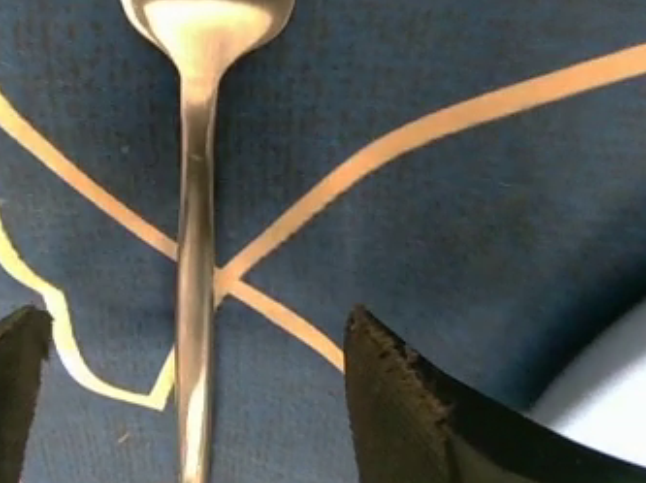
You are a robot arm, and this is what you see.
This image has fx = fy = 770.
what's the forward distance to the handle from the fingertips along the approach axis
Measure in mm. 7 millimeters
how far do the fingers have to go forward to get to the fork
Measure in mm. 15 millimeters
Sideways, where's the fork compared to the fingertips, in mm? 4 millimeters to the right
